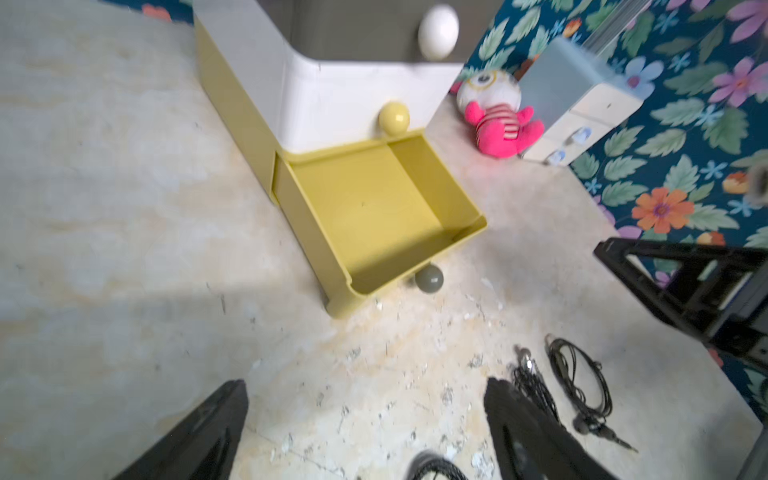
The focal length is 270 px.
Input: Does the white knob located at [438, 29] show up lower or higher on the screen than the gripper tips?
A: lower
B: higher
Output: B
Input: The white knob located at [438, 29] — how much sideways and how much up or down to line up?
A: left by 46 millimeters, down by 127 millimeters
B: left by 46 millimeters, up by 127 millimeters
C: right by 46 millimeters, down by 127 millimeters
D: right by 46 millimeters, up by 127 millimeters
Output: D
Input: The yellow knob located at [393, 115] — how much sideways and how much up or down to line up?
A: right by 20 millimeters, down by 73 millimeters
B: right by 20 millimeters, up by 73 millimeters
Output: B
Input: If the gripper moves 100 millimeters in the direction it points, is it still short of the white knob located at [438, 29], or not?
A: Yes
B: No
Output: A
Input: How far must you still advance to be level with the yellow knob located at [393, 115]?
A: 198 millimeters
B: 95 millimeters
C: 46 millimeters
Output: A
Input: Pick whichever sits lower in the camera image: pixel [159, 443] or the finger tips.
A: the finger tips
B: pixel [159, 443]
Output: B
